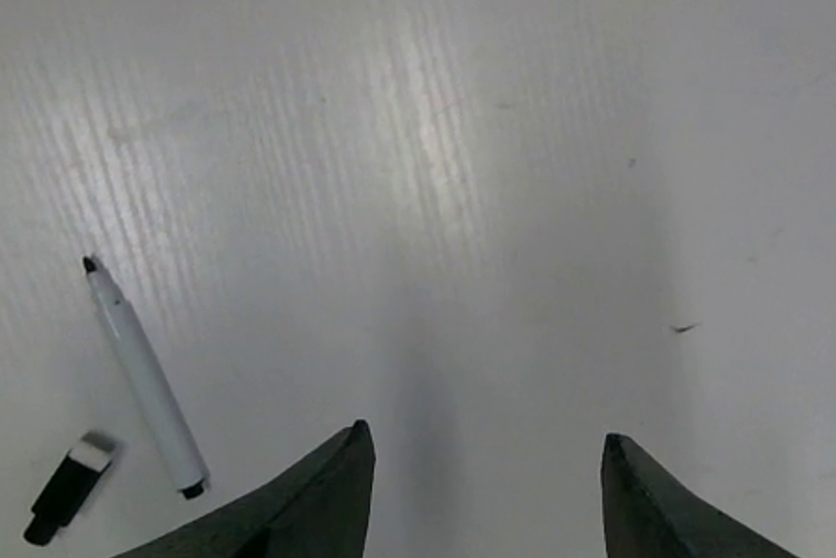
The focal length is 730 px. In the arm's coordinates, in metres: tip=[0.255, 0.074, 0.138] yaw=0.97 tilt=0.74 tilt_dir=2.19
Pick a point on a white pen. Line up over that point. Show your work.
White pen: pixel (131, 345)
Where the gripper would land: (399, 344)
Gap right in the image ≈ -0.090 m
Gap up in the image ≈ 0.002 m
Image right, in the arm's axes = (cos(yaw), sin(yaw)) = (cos(0.97), sin(0.97)) = (0.565, 0.825)
Image up, in the arm's axes = (-sin(yaw), cos(yaw)) = (-0.825, 0.565)
Move = gap right × image right + gap up × image up = -0.090 × (0.565, 0.825) + 0.002 × (-0.825, 0.565) = (-0.052, -0.073) m
New position = tip + move = (0.255, 0.074) + (-0.052, -0.073) = (0.203, 0.001) m
Distance to move = √((-0.052)² + (-0.073)²) = 0.090 m
Lined up already (within 0.02 m)? 0.090 ≥ 0.02, so no
